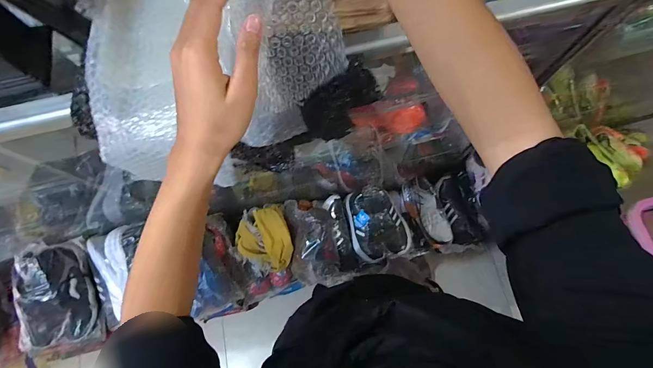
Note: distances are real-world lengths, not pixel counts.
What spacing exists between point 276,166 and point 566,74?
1146 mm

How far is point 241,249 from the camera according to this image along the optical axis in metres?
0.99

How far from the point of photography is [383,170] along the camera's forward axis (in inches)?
48.69

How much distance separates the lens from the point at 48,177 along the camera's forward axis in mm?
880

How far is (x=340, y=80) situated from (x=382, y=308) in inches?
11.48

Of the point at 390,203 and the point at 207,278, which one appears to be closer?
the point at 207,278

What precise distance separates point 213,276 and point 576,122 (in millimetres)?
1359

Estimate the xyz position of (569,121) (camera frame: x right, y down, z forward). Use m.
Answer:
(0.903, -0.234, 1.150)

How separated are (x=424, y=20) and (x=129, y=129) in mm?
347

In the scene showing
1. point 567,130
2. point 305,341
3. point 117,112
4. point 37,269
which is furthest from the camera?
point 567,130

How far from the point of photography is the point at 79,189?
3.007ft

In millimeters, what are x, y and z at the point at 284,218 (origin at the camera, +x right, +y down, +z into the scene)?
(-144, 116, 1054)

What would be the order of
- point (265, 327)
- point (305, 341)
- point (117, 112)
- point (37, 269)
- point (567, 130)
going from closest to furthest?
point (305, 341)
point (117, 112)
point (37, 269)
point (567, 130)
point (265, 327)

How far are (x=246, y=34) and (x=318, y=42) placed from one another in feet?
0.27

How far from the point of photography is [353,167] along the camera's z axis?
1.14 m

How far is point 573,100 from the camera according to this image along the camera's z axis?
1142 millimetres

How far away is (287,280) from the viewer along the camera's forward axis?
3.474ft

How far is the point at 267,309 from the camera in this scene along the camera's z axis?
1.41 m

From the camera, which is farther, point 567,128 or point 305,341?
point 567,128

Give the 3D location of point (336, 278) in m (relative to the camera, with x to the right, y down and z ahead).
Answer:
(0.033, 0.308, 1.005)

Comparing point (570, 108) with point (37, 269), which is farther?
point (570, 108)

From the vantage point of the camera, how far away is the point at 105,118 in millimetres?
376

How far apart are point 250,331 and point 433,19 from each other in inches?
55.73
